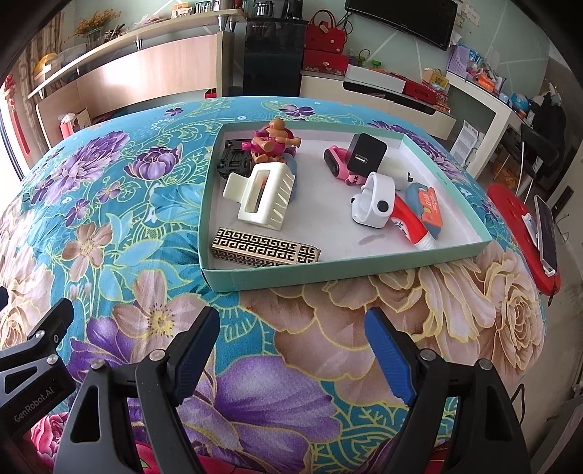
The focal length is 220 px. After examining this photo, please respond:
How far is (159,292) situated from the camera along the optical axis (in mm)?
147

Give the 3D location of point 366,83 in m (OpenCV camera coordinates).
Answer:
(0.493, -1.092, 1.095)

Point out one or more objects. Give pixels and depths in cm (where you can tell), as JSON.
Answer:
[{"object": "black charger cube", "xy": [366, 153], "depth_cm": 19.8}, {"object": "black-and-gold patterned box", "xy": [266, 248], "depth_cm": 16.1}, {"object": "white band", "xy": [375, 201]}, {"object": "black toy car", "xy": [235, 159], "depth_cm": 21.5}, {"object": "red-and-white tube", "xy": [408, 226], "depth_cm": 18.1}, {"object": "phone", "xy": [543, 226]}]

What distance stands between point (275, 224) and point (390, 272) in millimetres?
106

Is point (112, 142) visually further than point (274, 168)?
Yes

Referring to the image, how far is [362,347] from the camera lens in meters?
0.138

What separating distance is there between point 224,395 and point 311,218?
0.160 meters

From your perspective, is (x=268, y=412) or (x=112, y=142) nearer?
(x=268, y=412)

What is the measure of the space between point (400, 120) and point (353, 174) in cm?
37.0

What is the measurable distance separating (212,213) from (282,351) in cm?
13.5

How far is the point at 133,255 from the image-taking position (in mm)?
162

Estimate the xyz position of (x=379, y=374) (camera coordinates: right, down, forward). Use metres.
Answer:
(0.061, 0.084, 0.127)

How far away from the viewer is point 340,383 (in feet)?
0.402

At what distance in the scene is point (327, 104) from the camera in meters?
0.398

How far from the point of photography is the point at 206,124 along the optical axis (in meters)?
0.313

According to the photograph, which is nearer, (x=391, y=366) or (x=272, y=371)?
(x=391, y=366)

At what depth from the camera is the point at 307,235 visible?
19.1 centimetres

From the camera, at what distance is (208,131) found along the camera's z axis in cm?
30.1
